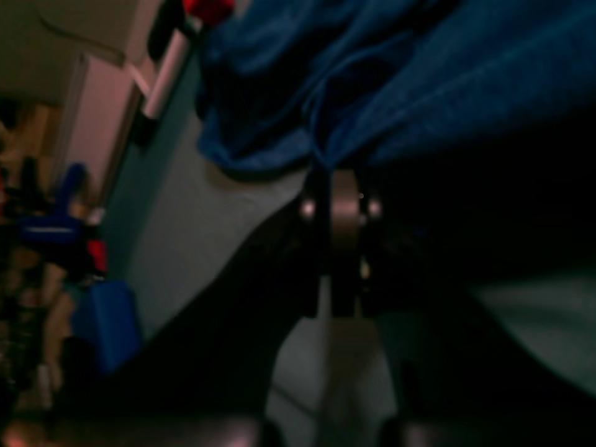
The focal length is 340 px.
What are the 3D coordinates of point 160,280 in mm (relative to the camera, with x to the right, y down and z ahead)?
(-133, 57, 351)

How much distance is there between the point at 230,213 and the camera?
0.275m

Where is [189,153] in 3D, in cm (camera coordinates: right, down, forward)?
(-9.8, -6.4, 32.6)

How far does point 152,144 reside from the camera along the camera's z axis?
38.7 centimetres

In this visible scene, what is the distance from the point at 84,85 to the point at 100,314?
0.846 feet

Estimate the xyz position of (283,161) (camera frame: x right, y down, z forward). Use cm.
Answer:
(-0.9, -4.2, 23.1)

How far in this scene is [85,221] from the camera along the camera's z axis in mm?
481

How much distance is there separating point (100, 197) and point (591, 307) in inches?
19.88

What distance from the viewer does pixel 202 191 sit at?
306mm

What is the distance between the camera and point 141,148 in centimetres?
40.8

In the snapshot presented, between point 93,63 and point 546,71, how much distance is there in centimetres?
47.5

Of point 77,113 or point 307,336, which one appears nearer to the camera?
point 307,336

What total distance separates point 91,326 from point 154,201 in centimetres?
14.3

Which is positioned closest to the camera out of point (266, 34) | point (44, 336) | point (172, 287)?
point (266, 34)

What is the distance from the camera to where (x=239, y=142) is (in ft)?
0.829

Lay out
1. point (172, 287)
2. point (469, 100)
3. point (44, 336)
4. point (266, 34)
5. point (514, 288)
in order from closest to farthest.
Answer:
1. point (469, 100)
2. point (514, 288)
3. point (266, 34)
4. point (172, 287)
5. point (44, 336)

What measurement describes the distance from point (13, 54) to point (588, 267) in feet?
1.831

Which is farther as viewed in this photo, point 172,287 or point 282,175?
point 172,287

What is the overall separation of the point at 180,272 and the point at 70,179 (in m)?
0.245

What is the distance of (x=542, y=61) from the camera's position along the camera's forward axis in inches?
3.48

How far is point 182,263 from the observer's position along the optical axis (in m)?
0.321

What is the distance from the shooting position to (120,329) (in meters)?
0.369

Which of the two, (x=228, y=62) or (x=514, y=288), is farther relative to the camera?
(x=228, y=62)
